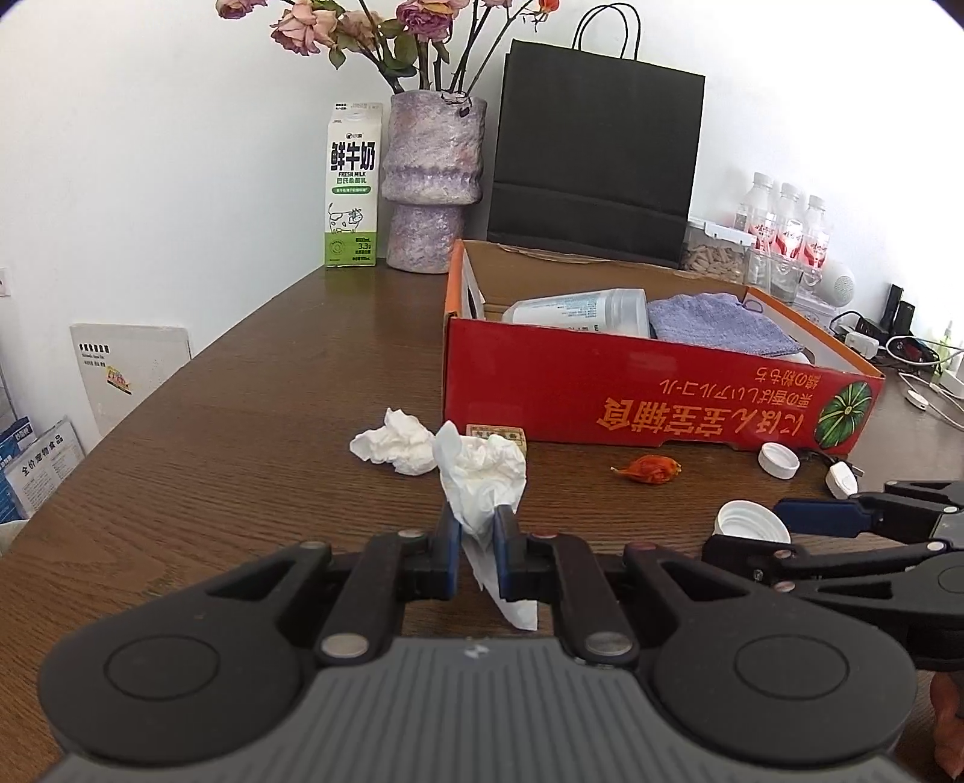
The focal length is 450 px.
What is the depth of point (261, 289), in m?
0.705
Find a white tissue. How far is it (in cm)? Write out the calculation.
Pixel: (403, 444)
Edge pixels: (389, 462), (407, 414)
Apparent size = sqrt((407 - 389)**2 + (462 - 414)**2) = 51 px
Real size ~ 2.5 cm
Depth = focal length * real size / apparent size = 450 * 2.5 / 51 = 22.1 cm
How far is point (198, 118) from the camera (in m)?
0.547
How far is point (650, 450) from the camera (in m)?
0.259
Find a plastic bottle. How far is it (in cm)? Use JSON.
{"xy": [617, 311], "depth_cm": 24.1}
